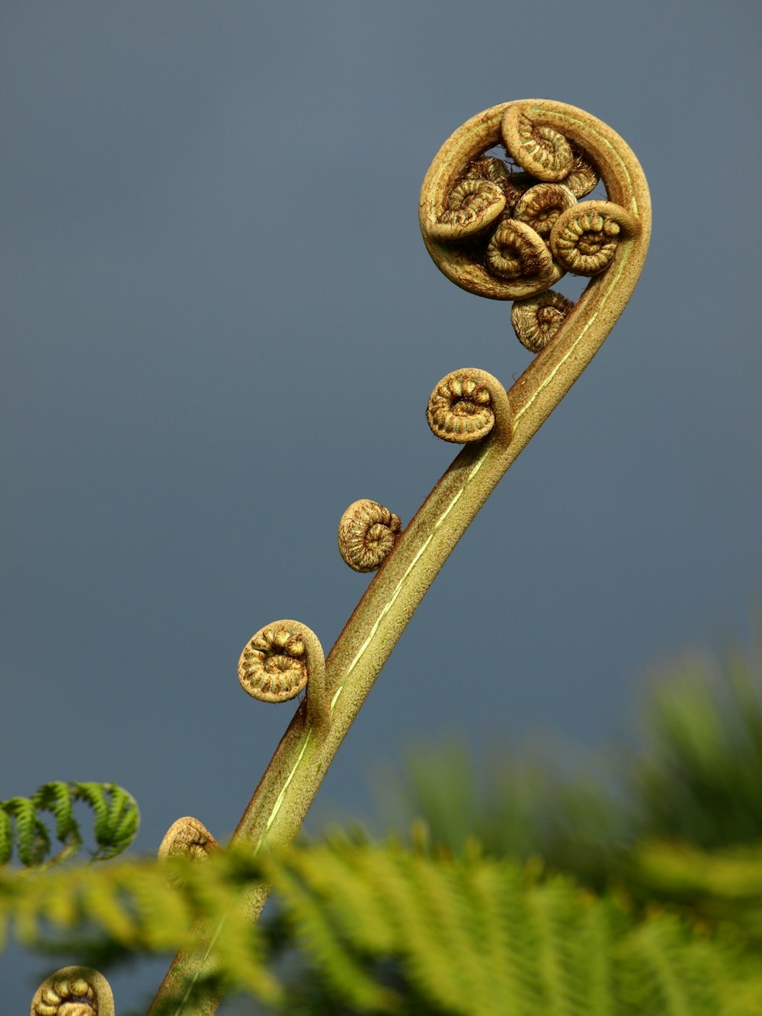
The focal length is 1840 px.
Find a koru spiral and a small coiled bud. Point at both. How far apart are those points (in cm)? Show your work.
Koru spiral: at (524, 209), depth ~ 65.0 cm
Small coiled bud: at (286, 668), depth ~ 59.7 cm
Offset in the image plane ~ 17.7 cm
Depth offset = 65.0 - 59.7 = 5.3 cm
Distance = sqrt(offset in the image plane**2 + depth offset**2) = sqrt(17.7**2 + 5.3**2) = 18.5 cm
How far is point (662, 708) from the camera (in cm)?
53.8
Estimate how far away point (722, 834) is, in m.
0.520
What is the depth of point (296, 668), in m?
0.595
